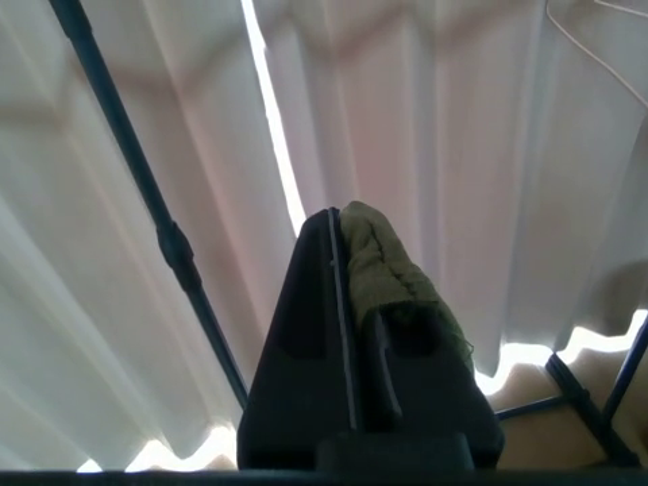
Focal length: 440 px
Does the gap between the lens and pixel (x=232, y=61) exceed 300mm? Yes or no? yes
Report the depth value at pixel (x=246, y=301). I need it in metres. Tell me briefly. Pixel (x=246, y=301) sits 0.910m from the camera.
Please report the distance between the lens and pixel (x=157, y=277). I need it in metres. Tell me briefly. The distance between the lens and pixel (x=157, y=277) is 0.802m.
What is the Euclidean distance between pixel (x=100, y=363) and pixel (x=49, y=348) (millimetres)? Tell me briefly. The distance of pixel (x=100, y=363) from pixel (x=49, y=348) is about 102mm.
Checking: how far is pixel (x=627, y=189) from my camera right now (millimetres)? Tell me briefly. The distance from the camera to pixel (x=627, y=189) is 892mm.
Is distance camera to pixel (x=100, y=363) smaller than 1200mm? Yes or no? yes
